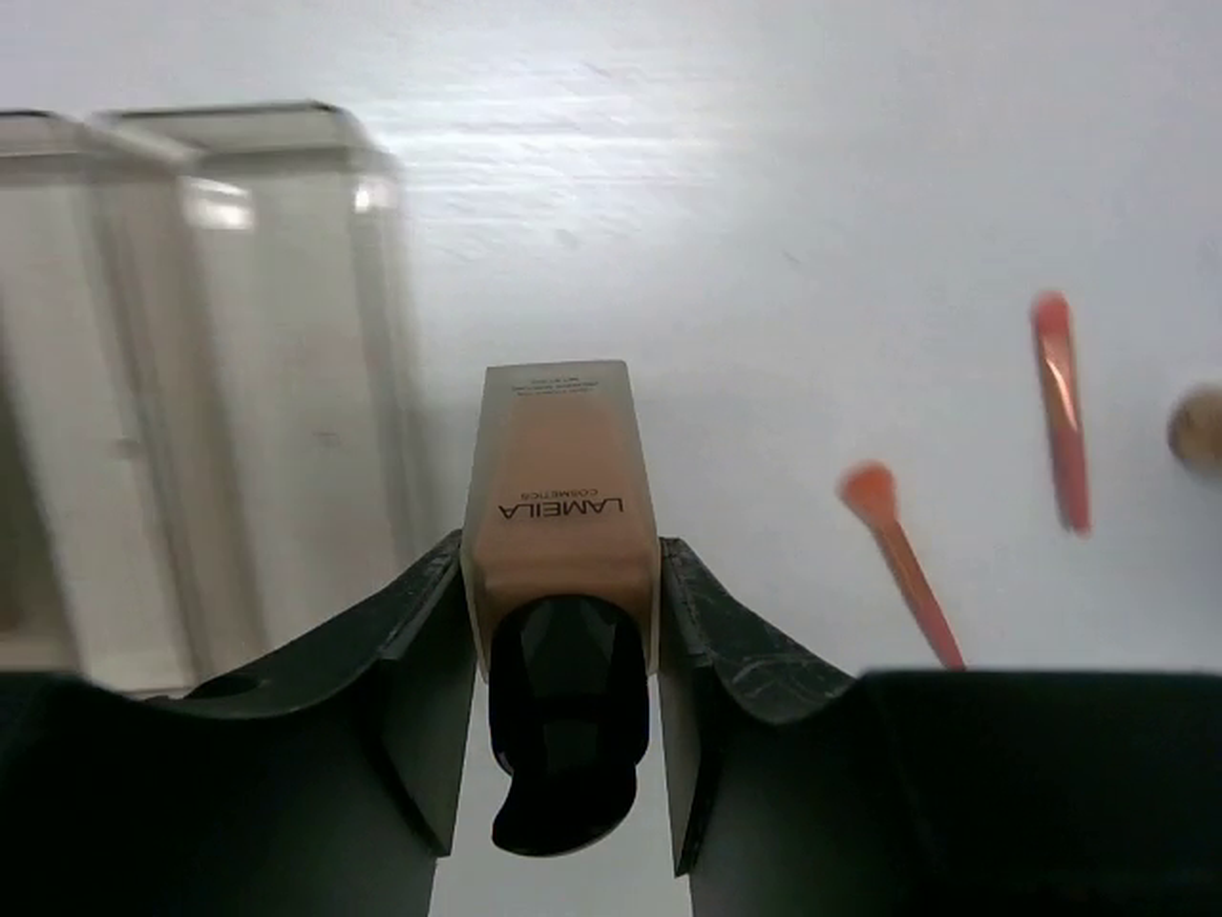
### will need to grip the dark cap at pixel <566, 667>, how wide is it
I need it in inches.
0.9 in

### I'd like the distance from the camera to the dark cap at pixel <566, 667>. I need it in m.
0.108 m

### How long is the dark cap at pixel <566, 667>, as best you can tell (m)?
0.035 m

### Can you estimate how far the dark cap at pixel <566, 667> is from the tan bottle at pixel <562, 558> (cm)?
1.7 cm

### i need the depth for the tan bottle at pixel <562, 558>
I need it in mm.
116 mm

